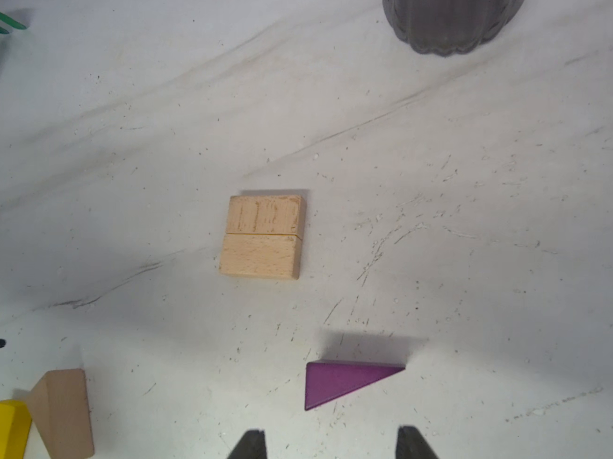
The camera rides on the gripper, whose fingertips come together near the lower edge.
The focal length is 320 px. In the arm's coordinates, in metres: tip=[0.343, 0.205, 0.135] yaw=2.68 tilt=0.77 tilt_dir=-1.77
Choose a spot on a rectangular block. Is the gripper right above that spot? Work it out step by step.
Rectangular block: pixel (266, 256)
Where the gripper would land: (374, 402)
Gap right in the picture ≈ -0.076 m
Gap up in the picture ≈ 0.094 m
Picture right, in the arm's axes = (cos(yaw), sin(yaw)) = (cos(2.68), sin(2.68)) = (-0.895, 0.445)
Picture up, in the arm's axes = (-sin(yaw), cos(yaw)) = (-0.445, -0.895)
Move = gap right · picture right + gap up · picture up = -0.076 · (-0.895, 0.445) + 0.094 · (-0.445, -0.895) = (0.026, -0.118) m
Goal = tip + move = (0.343, 0.205) + (0.026, -0.118) = (0.369, 0.087) m
Length of the move = √(0.026² + (-0.118)²) = 0.121 m
Lined up (within 0.02 m)? 0.121 ≥ 0.02, so no
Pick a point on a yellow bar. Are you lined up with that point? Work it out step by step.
Yellow bar: pixel (4, 439)
Where the gripper would land: (374, 402)
Gap right in the picture ≈ -0.305 m
Gap up in the picture ≈ -0.036 m
Picture right, in the arm's axes = (cos(yaw), sin(yaw)) = (cos(2.68), sin(2.68)) = (-0.895, 0.445)
Picture up, in the arm's axes = (-sin(yaw), cos(yaw)) = (-0.445, -0.895)
Move = gap right · picture right + gap up · picture up = -0.305 · (-0.895, 0.445) + (-0.036) · (-0.445, -0.895) = (0.289, -0.104) m
Goal = tip + move = (0.343, 0.205) + (0.289, -0.104) = (0.632, 0.101) m
Length of the move = √(0.289² + (-0.104)²) = 0.307 m
Lined up (within 0.02 m)? 0.307 ≥ 0.02, so no
